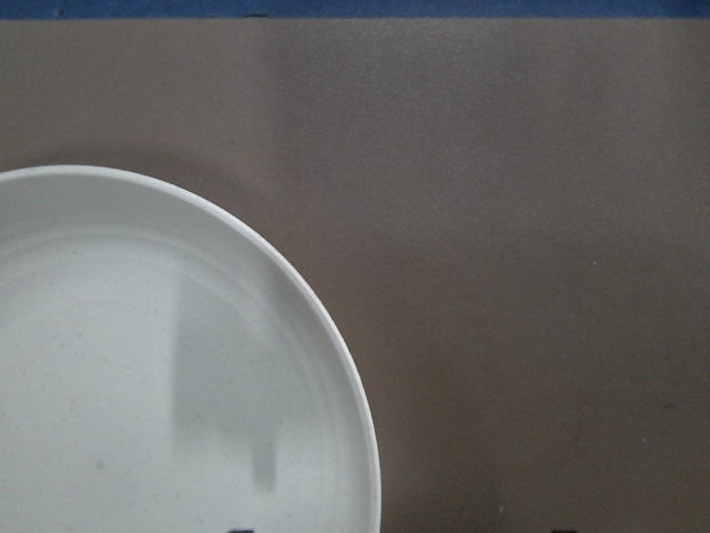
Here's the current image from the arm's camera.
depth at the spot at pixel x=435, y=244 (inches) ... 7.1
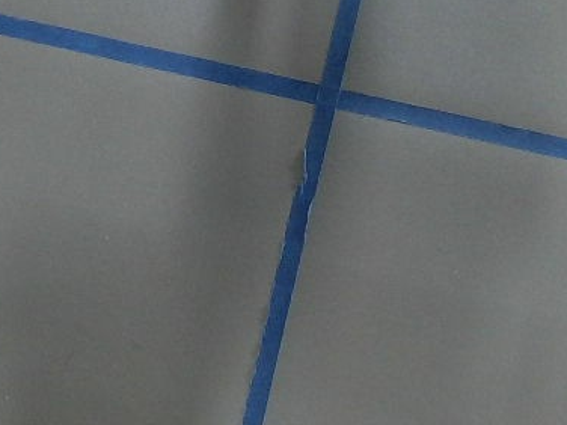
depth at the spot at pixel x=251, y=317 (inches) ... 13.1
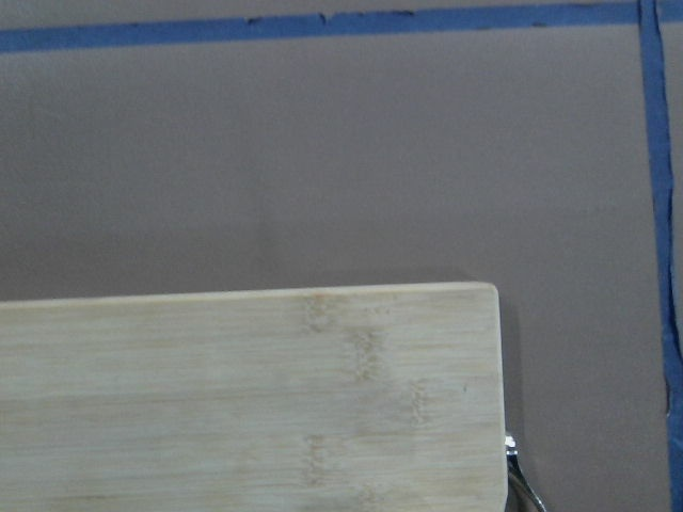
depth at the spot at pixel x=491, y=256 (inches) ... 8.1
